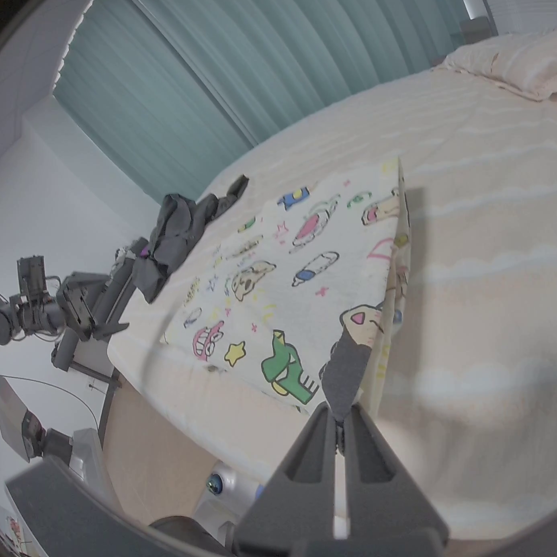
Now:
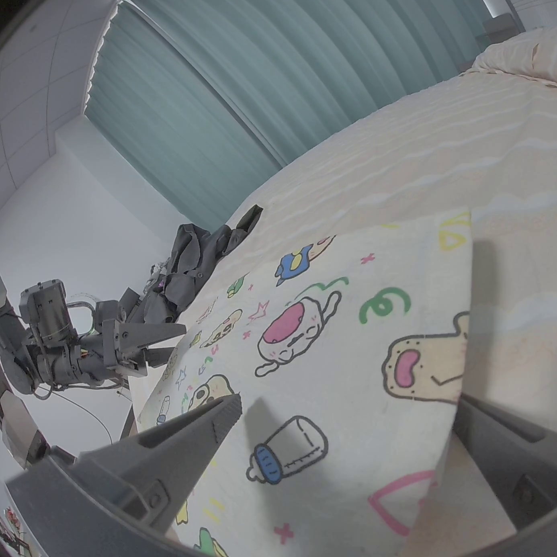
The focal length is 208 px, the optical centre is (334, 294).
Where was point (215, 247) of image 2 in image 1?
[205, 212]
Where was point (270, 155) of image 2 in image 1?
[242, 134]
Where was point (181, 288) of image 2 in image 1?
[173, 249]
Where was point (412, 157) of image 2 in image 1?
[385, 137]
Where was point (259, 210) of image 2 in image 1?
[245, 179]
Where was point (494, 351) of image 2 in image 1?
[435, 219]
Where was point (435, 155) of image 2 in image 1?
[402, 136]
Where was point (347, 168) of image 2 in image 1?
[332, 144]
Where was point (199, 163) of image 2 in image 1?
[169, 141]
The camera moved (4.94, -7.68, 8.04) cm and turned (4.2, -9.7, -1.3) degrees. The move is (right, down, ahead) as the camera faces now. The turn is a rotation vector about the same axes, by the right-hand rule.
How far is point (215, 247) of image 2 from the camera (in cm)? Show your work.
In image 1: (205, 212)
Lens distortion: too large to triangulate
Depth by eye ≈ 51.6 cm
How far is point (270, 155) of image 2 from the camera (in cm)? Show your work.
In image 1: (242, 134)
Lens distortion: too large to triangulate
Depth by eye ≈ 144.1 cm
